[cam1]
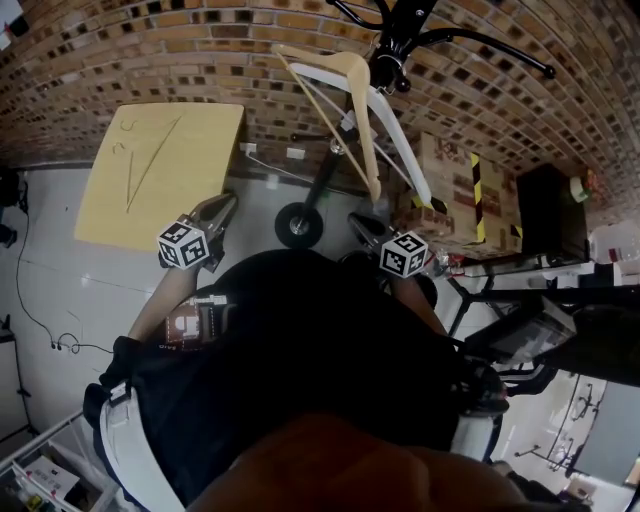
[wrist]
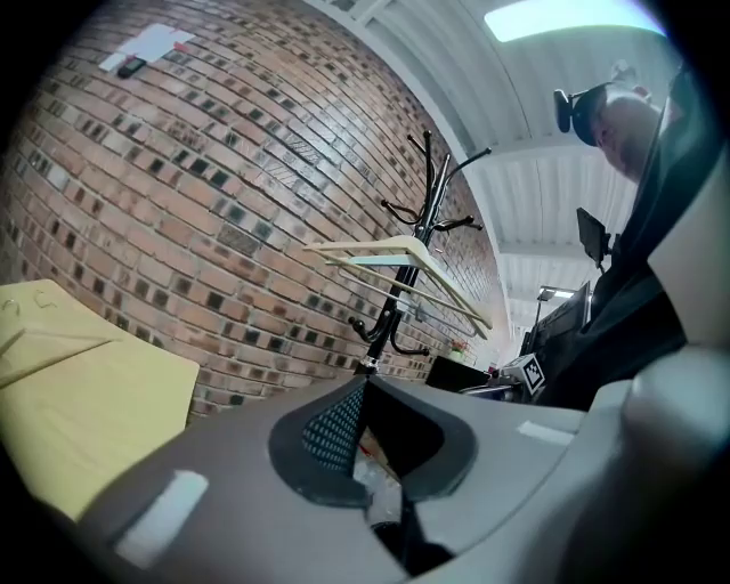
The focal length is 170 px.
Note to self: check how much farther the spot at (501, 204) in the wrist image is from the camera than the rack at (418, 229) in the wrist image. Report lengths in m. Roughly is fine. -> 1.22 m.
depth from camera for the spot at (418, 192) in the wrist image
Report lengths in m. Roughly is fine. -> 0.83 m.
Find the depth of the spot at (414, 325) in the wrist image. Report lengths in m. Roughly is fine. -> 0.96 m.
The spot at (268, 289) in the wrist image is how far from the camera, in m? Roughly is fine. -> 0.48 m.
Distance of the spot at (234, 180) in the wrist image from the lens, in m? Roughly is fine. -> 0.37 m.
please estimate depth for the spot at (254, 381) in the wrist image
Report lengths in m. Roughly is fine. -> 0.48 m.
